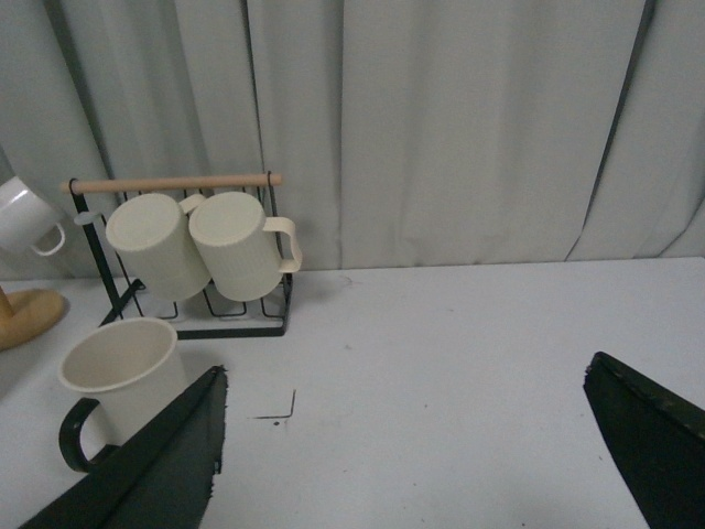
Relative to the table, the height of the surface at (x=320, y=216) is nine centimetres.
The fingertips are twenty-six centimetres off the table.
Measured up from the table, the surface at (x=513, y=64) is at twenty-eight centimetres.
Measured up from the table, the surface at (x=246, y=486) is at zero centimetres.
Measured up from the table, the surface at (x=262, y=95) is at twenty-six centimetres.
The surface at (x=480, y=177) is fourteen centimetres above the table.
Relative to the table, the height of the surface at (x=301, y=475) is zero centimetres.
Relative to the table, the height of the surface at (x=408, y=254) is two centimetres.
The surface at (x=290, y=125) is twenty-two centimetres above the table.
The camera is thirty-three centimetres above the table.
